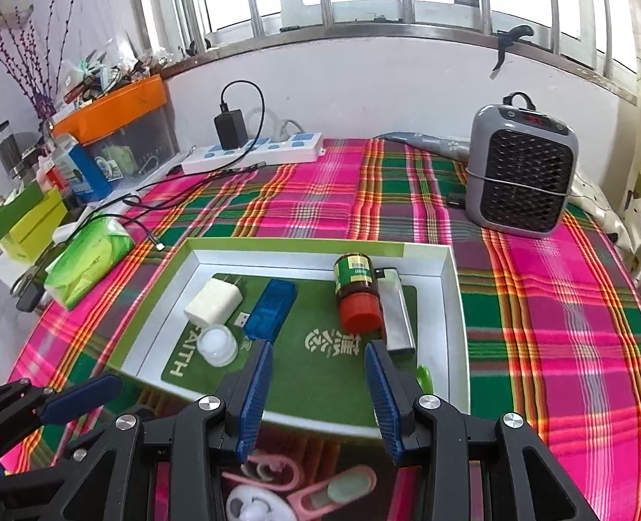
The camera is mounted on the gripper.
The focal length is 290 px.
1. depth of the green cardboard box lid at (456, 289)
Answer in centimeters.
18.0
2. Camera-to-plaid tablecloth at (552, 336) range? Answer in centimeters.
17.2
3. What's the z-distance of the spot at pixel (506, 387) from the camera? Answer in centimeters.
15.4
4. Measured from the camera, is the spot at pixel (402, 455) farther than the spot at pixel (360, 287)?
nope
